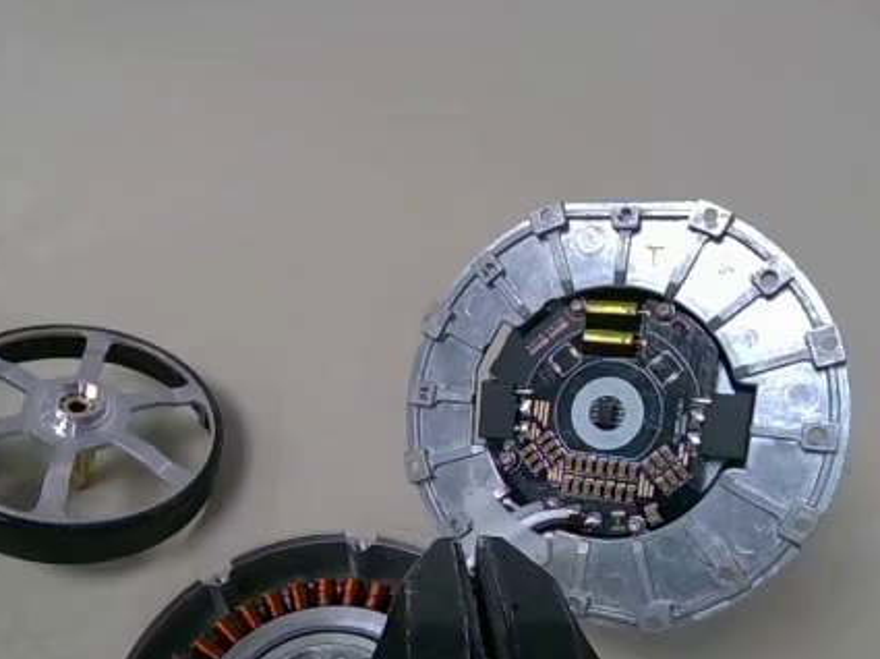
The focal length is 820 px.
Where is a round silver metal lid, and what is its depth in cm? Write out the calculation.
Position in the image: (657, 579)
Edge pixels: (449, 291), (823, 513)
Size in the image = √((823 - 449)² + (513 - 291)²) = 435 px
Physical size ≈ 8.8 cm
Depth = focal length · physical size / size in the image = 820 · 8.8 / 435 = 16.6 cm
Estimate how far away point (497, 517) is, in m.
0.176
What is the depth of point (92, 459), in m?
0.226
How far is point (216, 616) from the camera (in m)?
0.181
